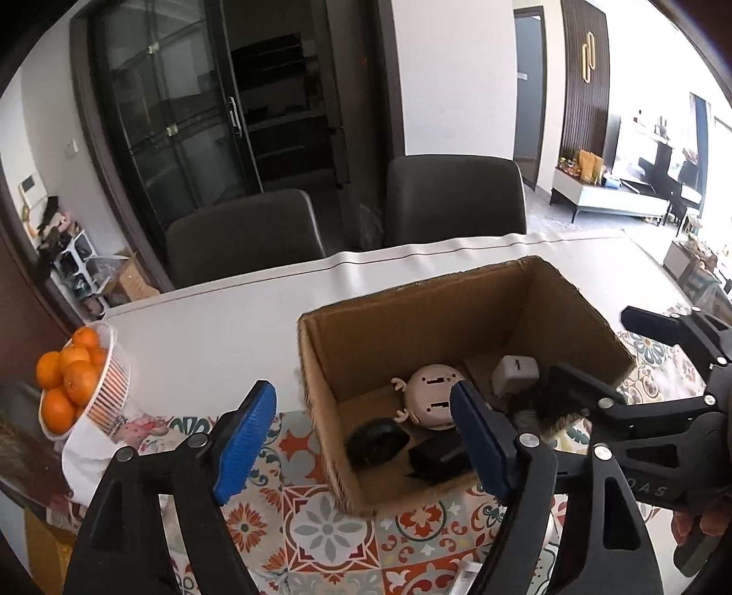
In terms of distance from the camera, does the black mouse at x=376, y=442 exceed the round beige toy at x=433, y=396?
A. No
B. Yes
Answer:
A
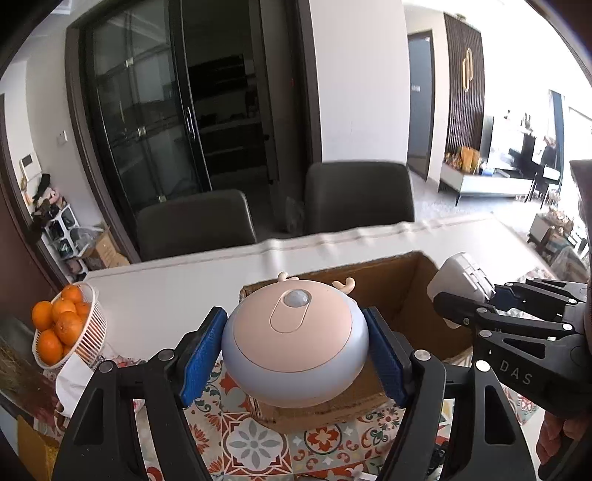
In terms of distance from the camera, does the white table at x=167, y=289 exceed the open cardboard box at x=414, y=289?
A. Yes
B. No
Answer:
A
